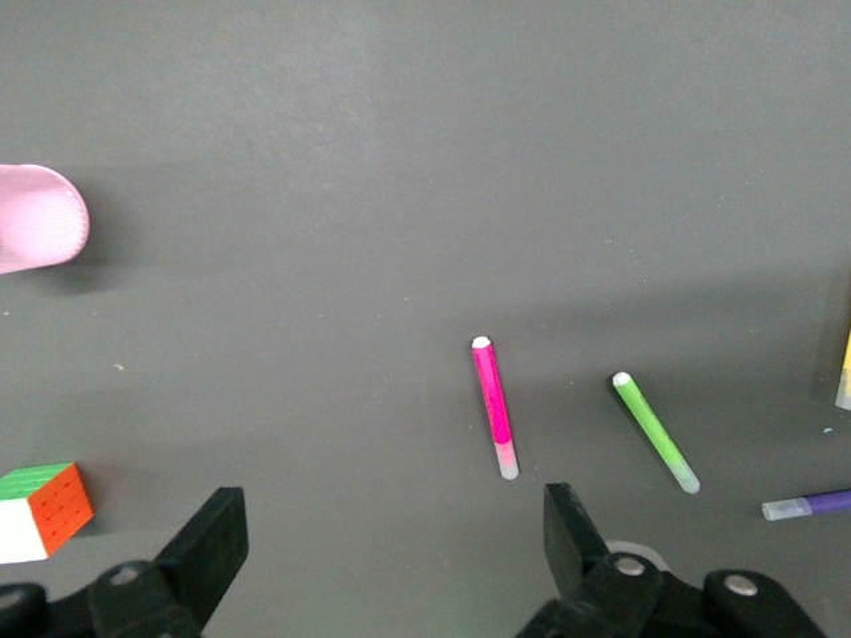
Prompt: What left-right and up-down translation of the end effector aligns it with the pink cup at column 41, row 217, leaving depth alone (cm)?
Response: Left by 27.5cm, up by 12.2cm.

